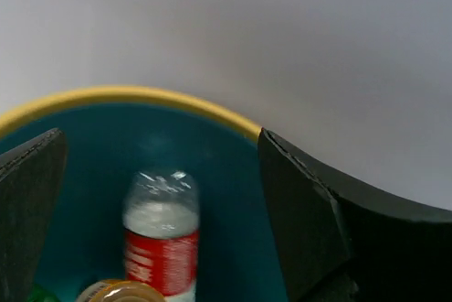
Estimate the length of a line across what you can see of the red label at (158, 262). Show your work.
Physical span ≈ 6.0 cm
Edges: (125, 262), (195, 263)
Span in pixels = √((195 - 125)² + (263 - 262)²) = 70 px
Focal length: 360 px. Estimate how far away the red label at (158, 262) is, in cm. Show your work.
Distance = focal length · physical span / span in pixels = 360 · 6.0 / 70 = 30.9 cm
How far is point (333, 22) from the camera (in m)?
0.242
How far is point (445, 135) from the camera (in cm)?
22.9
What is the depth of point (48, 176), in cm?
12.9
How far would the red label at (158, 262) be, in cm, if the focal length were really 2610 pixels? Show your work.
Distance = focal length · physical span / span in pixels = 2610 · 6.0 / 70 = 223.7 cm
